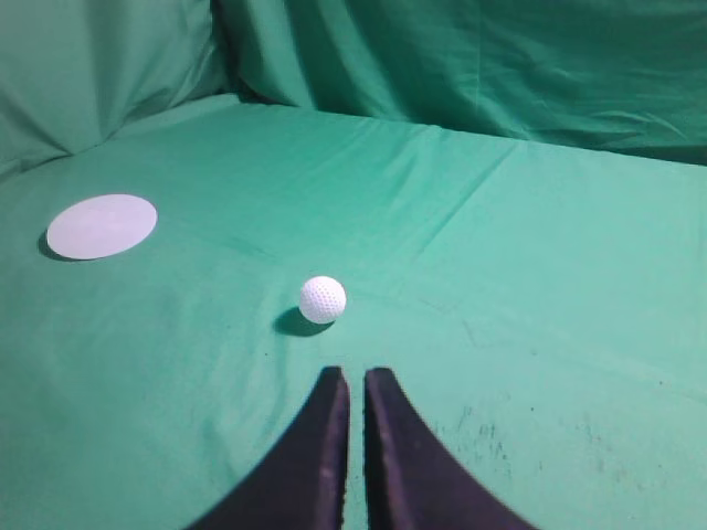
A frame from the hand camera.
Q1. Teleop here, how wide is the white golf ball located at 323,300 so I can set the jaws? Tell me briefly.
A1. Probably around 3.7 cm.

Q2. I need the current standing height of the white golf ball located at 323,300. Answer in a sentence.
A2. I'd say 4.1 cm.

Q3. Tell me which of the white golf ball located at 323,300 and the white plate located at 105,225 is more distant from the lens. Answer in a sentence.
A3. The white plate is the farther one.

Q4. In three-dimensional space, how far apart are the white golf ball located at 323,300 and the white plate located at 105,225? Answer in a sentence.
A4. It's about 34.0 cm.

